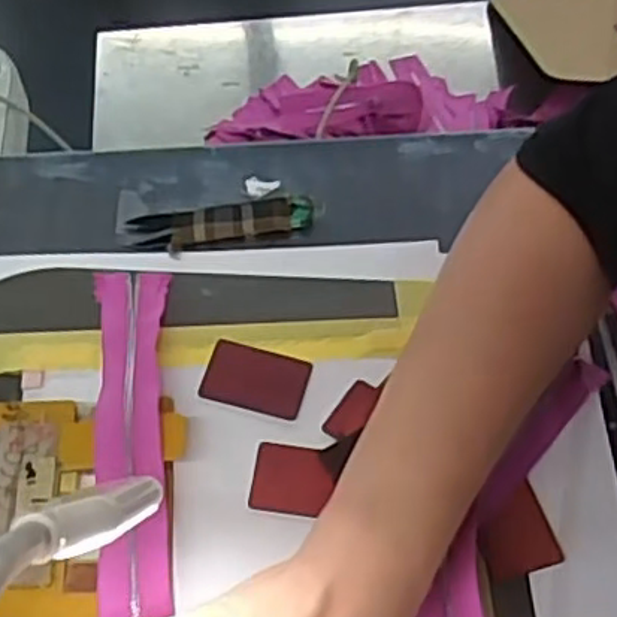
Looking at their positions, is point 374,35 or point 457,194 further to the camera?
point 374,35

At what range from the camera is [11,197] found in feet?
1.675

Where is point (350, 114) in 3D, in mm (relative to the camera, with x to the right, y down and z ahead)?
(38, -180, 843)

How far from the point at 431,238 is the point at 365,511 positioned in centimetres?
19.8

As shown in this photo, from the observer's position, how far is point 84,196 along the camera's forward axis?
513mm

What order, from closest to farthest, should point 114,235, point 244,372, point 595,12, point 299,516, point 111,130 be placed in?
point 299,516, point 244,372, point 114,235, point 111,130, point 595,12

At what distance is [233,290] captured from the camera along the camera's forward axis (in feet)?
1.577

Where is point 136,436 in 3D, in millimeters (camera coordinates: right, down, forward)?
(-84, 62, 419)

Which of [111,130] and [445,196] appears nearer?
[445,196]

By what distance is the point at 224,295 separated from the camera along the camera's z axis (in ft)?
1.569

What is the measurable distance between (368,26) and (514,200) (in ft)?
2.173

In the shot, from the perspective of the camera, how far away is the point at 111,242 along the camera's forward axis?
497mm

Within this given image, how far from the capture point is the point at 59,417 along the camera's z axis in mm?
423

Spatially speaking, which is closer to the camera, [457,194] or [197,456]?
[197,456]

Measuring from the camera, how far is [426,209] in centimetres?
51.4

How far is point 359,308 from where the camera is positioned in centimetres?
47.5

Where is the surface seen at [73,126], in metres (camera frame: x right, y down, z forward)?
(-0.528, -0.406, 1.983)

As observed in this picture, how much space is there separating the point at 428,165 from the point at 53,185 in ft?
0.727

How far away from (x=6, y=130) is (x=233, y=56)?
331mm

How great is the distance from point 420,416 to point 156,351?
151 millimetres

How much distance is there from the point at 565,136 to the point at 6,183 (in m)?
0.314

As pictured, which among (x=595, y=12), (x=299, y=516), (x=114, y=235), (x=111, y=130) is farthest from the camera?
(x=595, y=12)

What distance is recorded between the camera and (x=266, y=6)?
7.756ft
